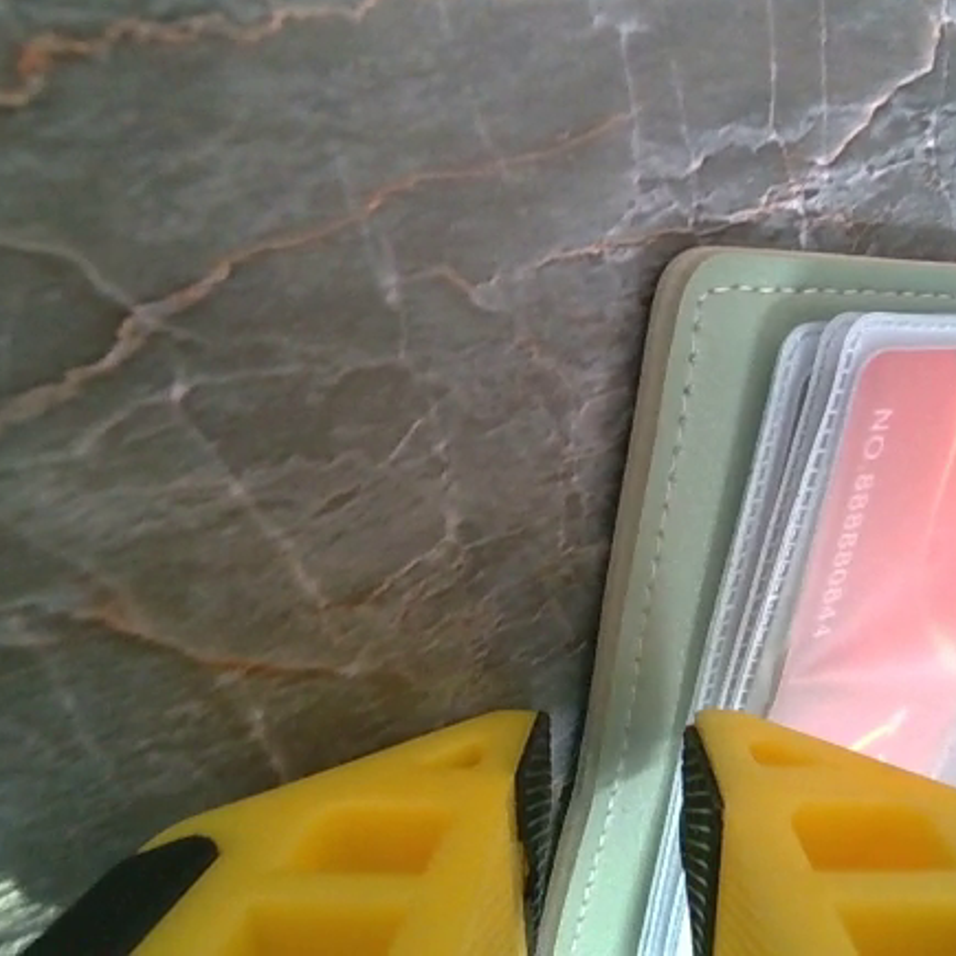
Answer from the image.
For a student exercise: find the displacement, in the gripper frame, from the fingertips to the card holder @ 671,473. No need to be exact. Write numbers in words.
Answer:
Right one centimetre, up three centimetres, forward one centimetre
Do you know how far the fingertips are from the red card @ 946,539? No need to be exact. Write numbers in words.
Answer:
Five centimetres
